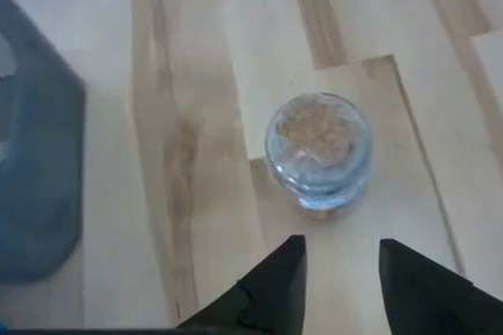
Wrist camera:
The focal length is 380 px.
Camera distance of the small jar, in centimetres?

13.1 cm

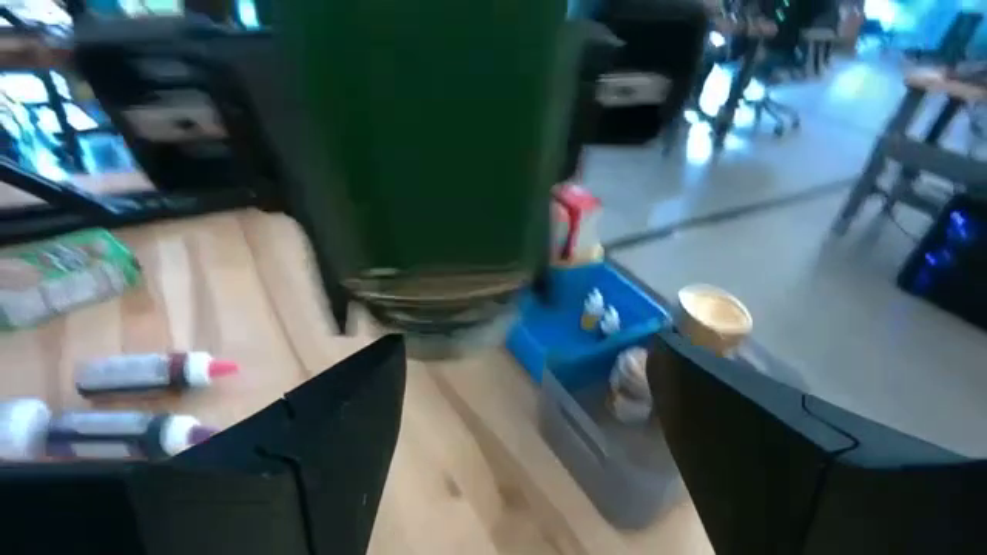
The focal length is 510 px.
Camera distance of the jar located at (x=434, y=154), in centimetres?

8.4 cm

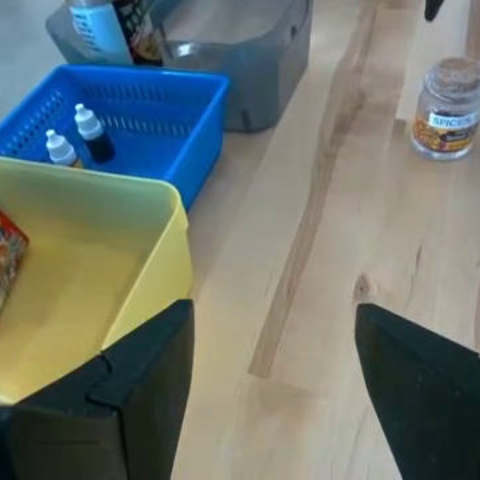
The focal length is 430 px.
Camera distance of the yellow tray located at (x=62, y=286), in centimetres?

28.4 cm

